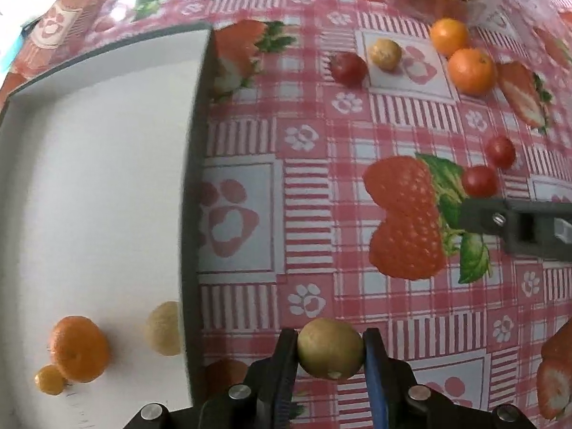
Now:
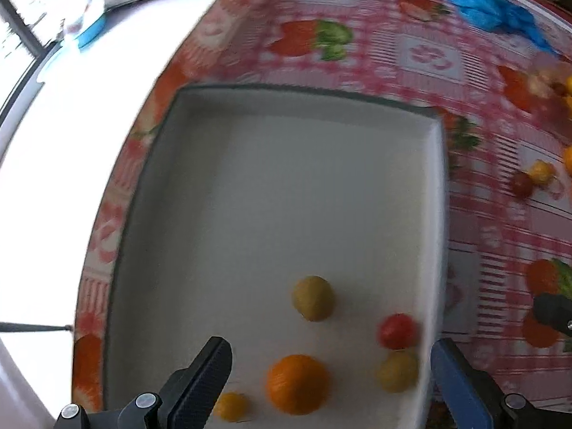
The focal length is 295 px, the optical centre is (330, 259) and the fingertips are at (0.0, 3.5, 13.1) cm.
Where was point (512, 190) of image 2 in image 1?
[336, 79]
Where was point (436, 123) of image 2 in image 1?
[206, 32]
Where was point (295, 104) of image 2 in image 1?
[89, 70]
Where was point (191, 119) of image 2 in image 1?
[28, 114]
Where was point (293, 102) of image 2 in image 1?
[87, 69]
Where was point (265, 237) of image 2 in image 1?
[63, 203]
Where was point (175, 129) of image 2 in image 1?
[9, 130]
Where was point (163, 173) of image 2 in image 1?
[1, 172]
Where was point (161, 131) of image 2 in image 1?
out of view
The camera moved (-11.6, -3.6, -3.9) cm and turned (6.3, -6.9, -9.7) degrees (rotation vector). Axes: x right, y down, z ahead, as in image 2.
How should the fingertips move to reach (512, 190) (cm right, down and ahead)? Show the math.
In image 1: (336, 79)
Lens distortion: too large to triangulate
Depth ≈ 21.5 cm
Right of the camera ≈ 15.8 cm
Down from the camera ≈ -6.0 cm
From the fingertips = (right, down, depth) − fingertips = (15.8, -6.0, 21.5) − (0.0, 3.5, 13.1) = (15.8, -9.5, 8.4) cm
If I closed now, would that point be between the fingertips? no
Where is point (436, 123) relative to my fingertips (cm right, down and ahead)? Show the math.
In image 1: (206, 32)
Lens distortion: too large to triangulate
Depth ≈ 19.7 cm
Right of the camera ≈ 8.1 cm
Down from the camera ≈ -10.4 cm
From the fingertips = (right, down, depth) − fingertips = (8.1, -10.4, 19.7) − (0.0, 3.5, 13.1) = (8.1, -13.9, 6.6) cm
If I closed now, would that point be between the fingertips? no
